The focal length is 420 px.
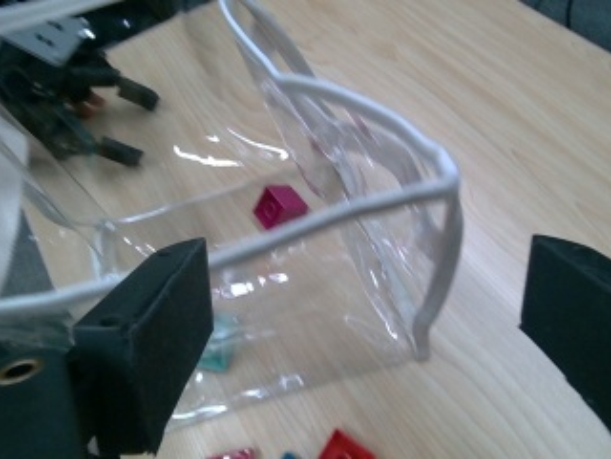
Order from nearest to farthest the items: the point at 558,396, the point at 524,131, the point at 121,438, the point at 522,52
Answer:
1. the point at 121,438
2. the point at 558,396
3. the point at 524,131
4. the point at 522,52

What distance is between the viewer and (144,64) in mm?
519

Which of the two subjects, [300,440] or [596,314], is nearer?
[596,314]

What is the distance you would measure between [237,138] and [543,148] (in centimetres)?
30.4

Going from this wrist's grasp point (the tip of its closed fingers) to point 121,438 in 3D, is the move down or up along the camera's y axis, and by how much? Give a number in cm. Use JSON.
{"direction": "down", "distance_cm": 2.7}

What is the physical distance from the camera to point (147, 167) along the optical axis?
0.433 metres

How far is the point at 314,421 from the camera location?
11.60 inches

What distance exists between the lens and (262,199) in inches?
14.63

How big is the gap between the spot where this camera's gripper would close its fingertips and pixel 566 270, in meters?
0.048

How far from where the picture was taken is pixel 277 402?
304 mm

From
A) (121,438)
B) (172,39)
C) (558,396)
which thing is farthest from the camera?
(172,39)

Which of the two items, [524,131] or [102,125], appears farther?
[102,125]

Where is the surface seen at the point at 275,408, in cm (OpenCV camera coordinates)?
(-2.1, 13.0, 30.2)

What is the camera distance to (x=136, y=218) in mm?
403

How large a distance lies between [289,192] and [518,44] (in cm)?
32.2

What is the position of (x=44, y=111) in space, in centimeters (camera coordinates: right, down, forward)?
(-23.2, -10.5, 38.4)

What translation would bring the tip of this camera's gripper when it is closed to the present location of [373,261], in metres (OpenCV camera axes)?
(0.042, 0.020, 0.237)

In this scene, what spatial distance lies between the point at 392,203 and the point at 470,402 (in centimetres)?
21.2

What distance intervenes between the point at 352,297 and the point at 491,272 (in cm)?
11.6

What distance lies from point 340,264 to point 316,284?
0.027 meters

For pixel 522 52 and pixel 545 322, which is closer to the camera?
pixel 545 322

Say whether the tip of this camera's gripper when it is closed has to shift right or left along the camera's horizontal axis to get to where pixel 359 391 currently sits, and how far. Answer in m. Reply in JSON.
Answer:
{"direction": "right", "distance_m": 0.024}

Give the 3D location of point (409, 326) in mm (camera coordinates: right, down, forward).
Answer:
(81, 75, 317)

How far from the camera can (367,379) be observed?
0.303m

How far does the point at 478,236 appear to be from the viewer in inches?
13.67

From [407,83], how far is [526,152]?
14.5 cm

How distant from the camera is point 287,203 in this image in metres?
0.359
